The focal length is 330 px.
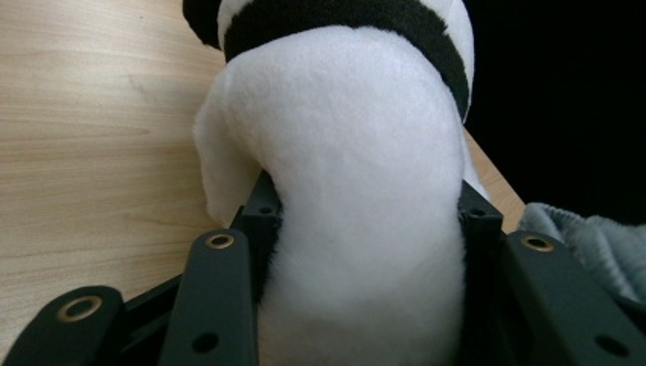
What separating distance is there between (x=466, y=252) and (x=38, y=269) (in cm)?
16.1

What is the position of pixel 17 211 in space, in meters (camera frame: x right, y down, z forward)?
(-0.132, 0.012, 0.141)

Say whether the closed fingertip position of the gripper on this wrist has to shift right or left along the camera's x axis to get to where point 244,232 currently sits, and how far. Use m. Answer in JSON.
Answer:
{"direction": "left", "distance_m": 0.028}

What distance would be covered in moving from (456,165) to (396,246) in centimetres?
2.8

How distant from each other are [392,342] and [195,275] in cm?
4.8

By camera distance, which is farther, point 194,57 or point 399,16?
point 194,57

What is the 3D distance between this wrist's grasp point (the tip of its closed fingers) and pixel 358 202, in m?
0.035

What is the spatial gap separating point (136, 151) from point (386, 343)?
175 millimetres

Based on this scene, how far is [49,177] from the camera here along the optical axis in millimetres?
156

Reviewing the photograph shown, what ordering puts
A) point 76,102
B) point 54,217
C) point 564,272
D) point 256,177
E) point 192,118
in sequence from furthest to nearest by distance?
point 192,118 → point 76,102 → point 54,217 → point 256,177 → point 564,272

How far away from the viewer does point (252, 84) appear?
0.283ft

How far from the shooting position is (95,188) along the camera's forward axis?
0.540 feet

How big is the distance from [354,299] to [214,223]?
134mm

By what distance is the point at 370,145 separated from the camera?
0.078 metres

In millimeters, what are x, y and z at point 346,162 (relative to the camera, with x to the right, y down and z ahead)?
(6, -5, 79)

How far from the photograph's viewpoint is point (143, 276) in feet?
0.504

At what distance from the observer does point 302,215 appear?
8.0cm

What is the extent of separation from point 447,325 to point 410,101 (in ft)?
0.178

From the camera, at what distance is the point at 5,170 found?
0.148m

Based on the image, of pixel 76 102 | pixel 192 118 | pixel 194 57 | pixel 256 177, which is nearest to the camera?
pixel 256 177

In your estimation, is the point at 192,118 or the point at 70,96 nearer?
the point at 70,96

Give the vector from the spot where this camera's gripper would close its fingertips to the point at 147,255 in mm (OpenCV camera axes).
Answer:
(-95, 28, 47)

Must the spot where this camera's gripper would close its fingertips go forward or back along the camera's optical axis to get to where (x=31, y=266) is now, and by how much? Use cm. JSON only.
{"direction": "forward", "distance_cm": 2.0}

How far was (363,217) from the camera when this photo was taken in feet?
0.255

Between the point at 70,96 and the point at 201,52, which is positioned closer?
the point at 70,96

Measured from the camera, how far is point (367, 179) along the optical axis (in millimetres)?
78

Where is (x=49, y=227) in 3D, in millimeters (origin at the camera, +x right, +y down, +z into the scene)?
(-120, 20, 144)
